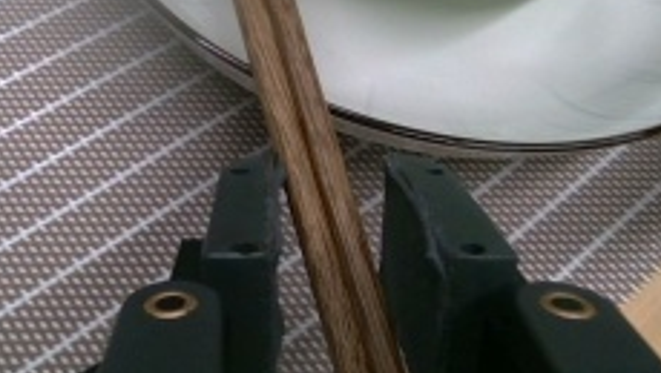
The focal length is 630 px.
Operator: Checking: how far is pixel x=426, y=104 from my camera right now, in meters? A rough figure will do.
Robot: 0.15 m from the camera.
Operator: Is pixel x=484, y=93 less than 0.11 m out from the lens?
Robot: no
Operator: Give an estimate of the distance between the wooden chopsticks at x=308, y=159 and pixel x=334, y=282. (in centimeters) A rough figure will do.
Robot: 2 cm or so.
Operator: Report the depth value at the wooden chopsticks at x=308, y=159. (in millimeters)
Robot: It's roughly 92 mm from the lens.
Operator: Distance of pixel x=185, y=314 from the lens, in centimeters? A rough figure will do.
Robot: Estimated at 7 cm.
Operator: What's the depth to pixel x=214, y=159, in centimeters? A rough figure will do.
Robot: Close to 14 cm.
